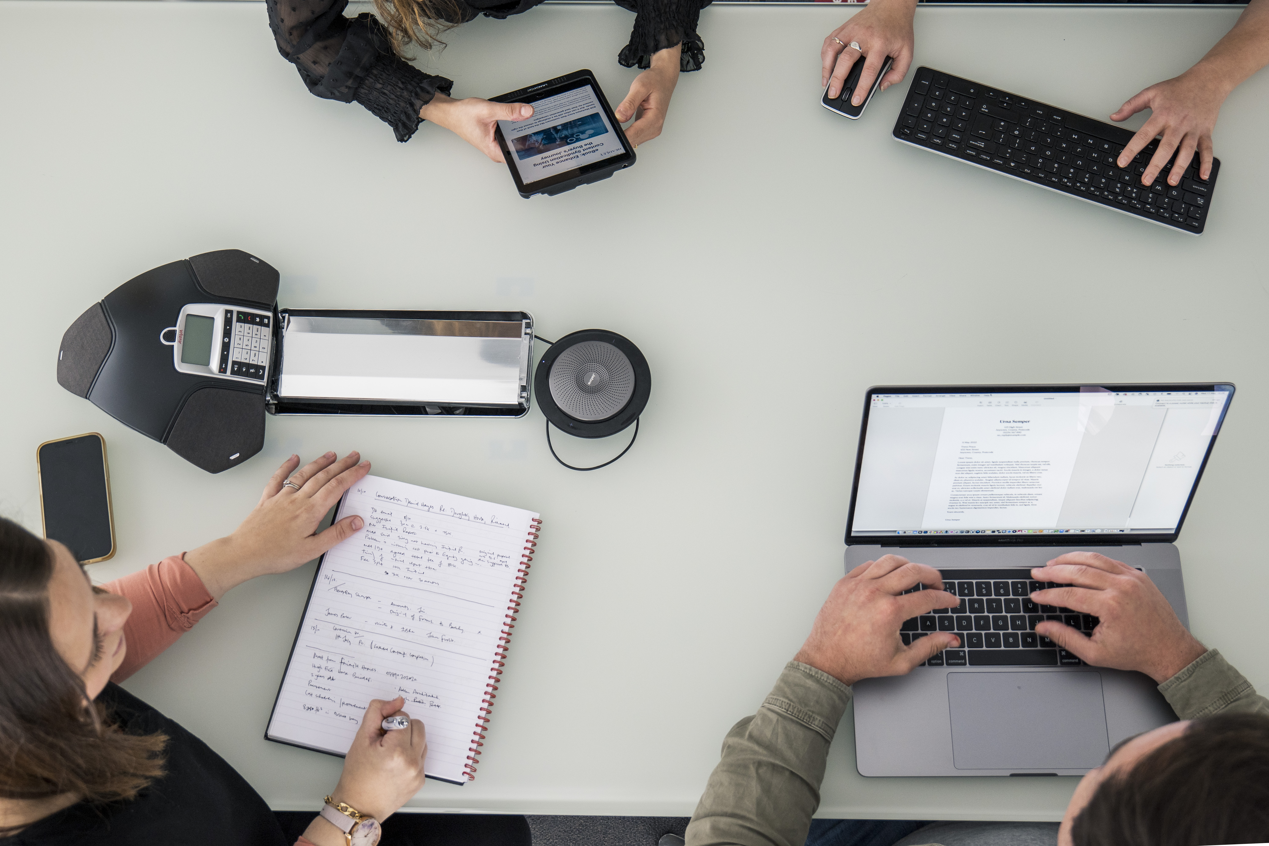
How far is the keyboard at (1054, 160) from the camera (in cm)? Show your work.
Endpoints: (904, 100), (1210, 199)
Real span: about 38.5 cm
Span in the image = sqrt((1210 - 904)^2 + (199 - 100)^2) = 322 px
Focal length: about 1410 px
Distance from the camera = focal length * real span / span in the image = 1410 * 38.5 / 322 = 168.6 cm
